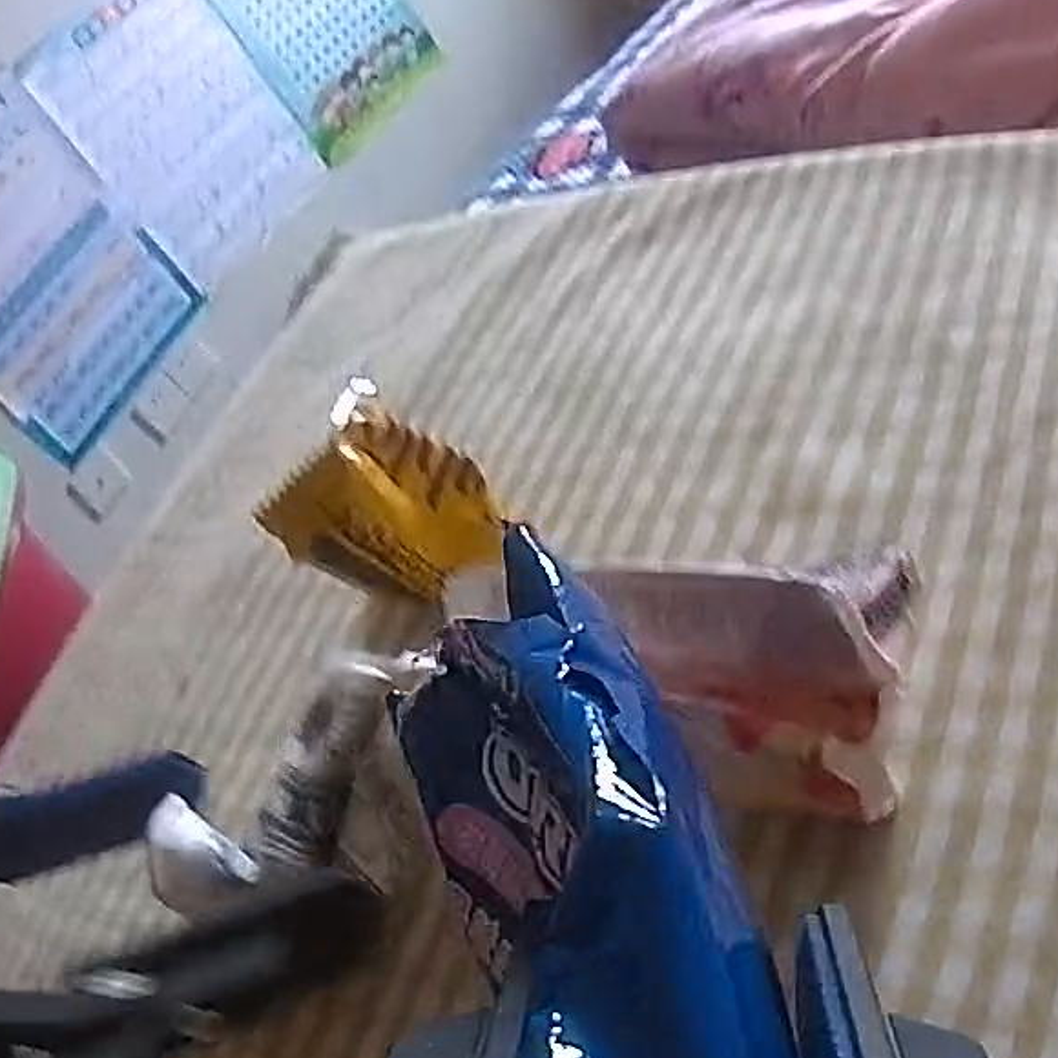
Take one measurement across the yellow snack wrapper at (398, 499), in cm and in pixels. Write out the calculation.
Actual span ≈ 4.4 cm
Edges: (339, 578), (443, 441)
Apparent span = √((443 − 339)² + (578 − 441)²) = 172 px
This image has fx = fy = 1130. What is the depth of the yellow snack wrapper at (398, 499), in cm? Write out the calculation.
Distance from the camera = focal length × actual span ÷ apparent span = 1130 × 4.4 ÷ 172 = 28.9 cm
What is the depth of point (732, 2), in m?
0.948
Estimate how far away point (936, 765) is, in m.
0.203
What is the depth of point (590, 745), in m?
0.105
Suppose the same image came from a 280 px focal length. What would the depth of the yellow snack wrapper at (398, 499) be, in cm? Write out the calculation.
Distance from the camera = focal length × actual span ÷ apparent span = 280 × 4.4 ÷ 172 = 7.2 cm
